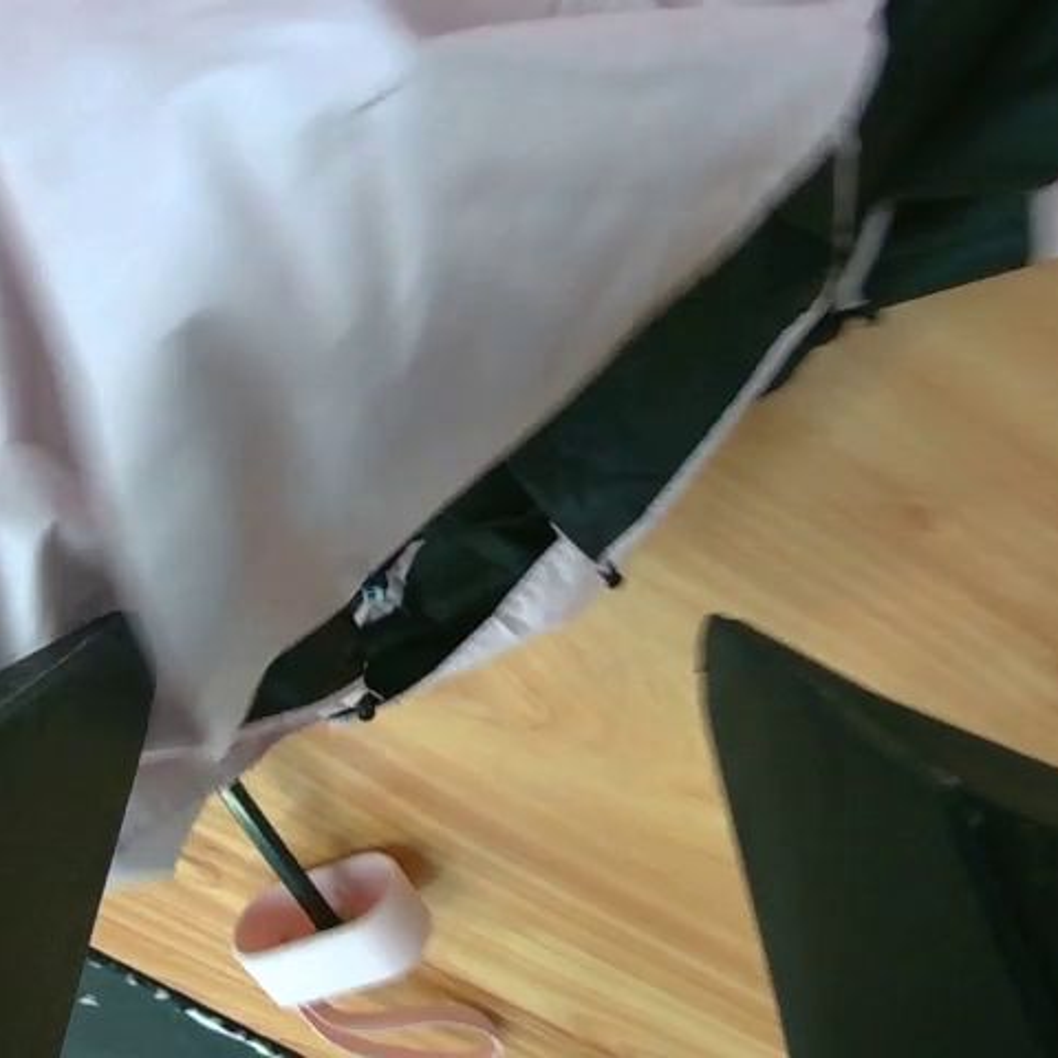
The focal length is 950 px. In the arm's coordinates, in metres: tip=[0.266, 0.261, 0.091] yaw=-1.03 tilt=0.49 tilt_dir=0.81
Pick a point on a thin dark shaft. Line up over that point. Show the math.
Thin dark shaft: at (274, 847)
Where the gripper would land: (453, 473)
Error right in the picture ~ -0.047 m
Error up in the picture ~ -0.103 m
Picture right, in the arm's axes = (cos(yaw), sin(yaw)) = (cos(-1.03), sin(-1.03)) = (0.515, -0.857)
Picture up, in the arm's axes = (-sin(yaw), cos(yaw)) = (0.857, 0.515)
Move = error right * picture right + error up * picture up = -0.047 * (0.515, -0.857) + (-0.103) * (0.857, 0.515) = (-0.112, -0.013) m
Goal = tip + move = (0.266, 0.261) + (-0.112, -0.013) = (0.154, 0.248) m
Distance to move = sqrt((-0.112)**2 + (-0.013)**2) = 0.113 m
Lined up to begin with (within 0.02 m)? 0.113 >= 0.02, so no
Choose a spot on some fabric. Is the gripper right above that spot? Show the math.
Fabric: at (166, 287)
Where the gripper would land: (453, 473)
Error right in the picture ~ -0.016 m
Error up in the picture ~ 0.059 m
Picture right, in the arm's axes = (cos(yaw), sin(yaw)) = (cos(-1.03), sin(-1.03)) = (0.515, -0.857)
Picture up, in the arm's axes = (-sin(yaw), cos(yaw)) = (0.857, 0.515)
Move = error right * picture right + error up * picture up = -0.016 * (0.515, -0.857) + 0.059 * (0.857, 0.515) = (0.042, 0.044) m
Goal = tip + move = (0.266, 0.261) + (0.042, 0.044) = (0.308, 0.305) m
Distance to move = sqrt(0.042**2 + 0.044**2) = 0.061 m
Lined up (within 0.02 m)? 0.061 >= 0.02, so no
